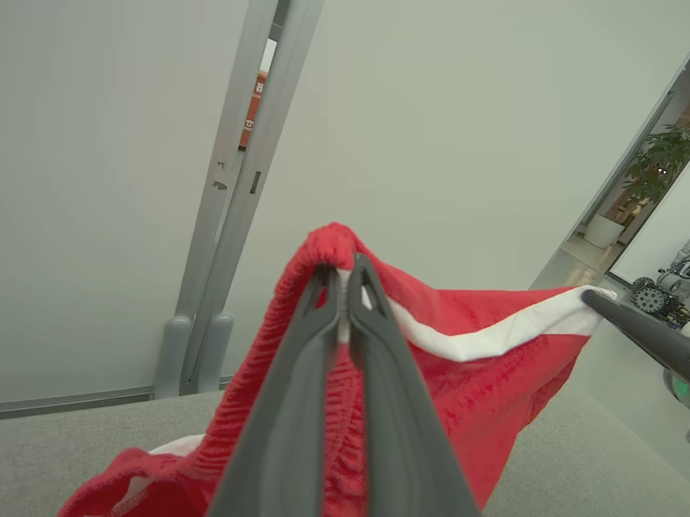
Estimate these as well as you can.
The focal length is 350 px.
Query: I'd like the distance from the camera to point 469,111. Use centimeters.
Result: approximately 60.3 centimeters
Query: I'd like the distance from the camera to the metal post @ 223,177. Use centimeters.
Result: approximately 45.8 centimeters
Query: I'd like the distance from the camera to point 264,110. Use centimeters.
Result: approximately 43.9 centimeters
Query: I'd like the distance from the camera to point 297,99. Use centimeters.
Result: approximately 45.1 centimeters
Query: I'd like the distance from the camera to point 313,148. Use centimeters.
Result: approximately 49.8 centimeters
